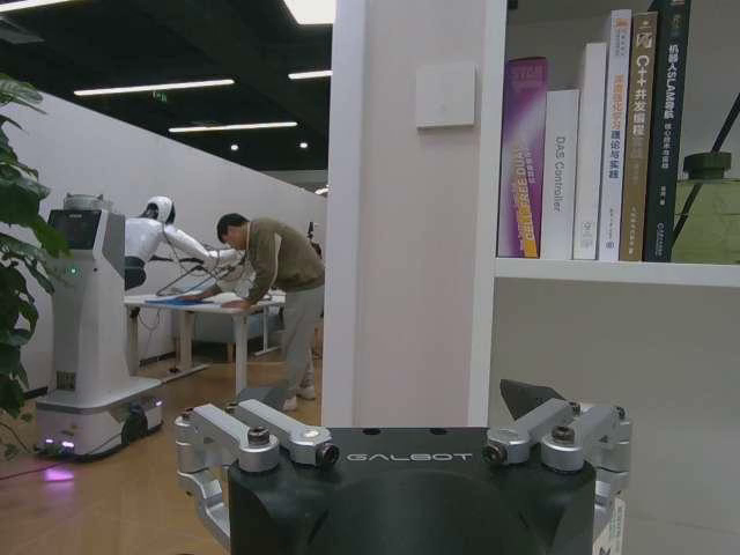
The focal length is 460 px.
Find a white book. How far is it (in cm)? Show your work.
Position in the image: (561, 124)
Opposite edges: (543, 173), (574, 175)
Apparent size = sqrt((574 - 543)^2 + (175 - 173)^2) = 31 px
Physical size: about 3.0 cm
Distance = focal length * physical size / apparent size = 460 * 3.0 / 31 = 44.5 cm
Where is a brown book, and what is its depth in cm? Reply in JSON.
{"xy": [643, 22], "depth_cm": 42.4}
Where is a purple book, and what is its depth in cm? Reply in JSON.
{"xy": [525, 78], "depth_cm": 46.1}
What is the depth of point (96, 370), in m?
2.284
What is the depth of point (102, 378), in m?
2.318
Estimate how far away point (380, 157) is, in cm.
70.4
